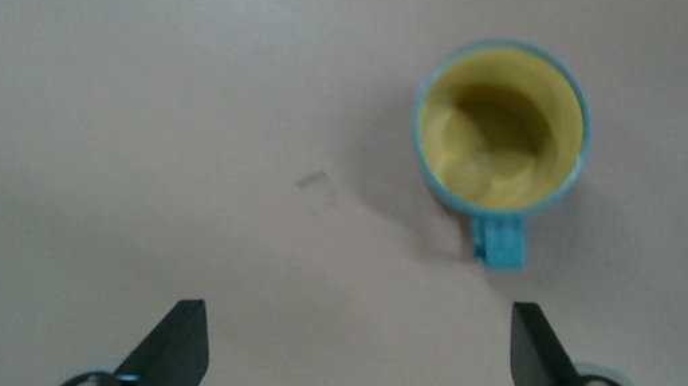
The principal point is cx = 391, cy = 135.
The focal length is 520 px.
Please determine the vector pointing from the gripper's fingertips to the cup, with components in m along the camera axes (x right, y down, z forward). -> (0.080, -0.071, 0.171)
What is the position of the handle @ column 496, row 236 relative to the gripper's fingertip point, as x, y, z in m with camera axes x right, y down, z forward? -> (0.065, -0.009, 0.109)
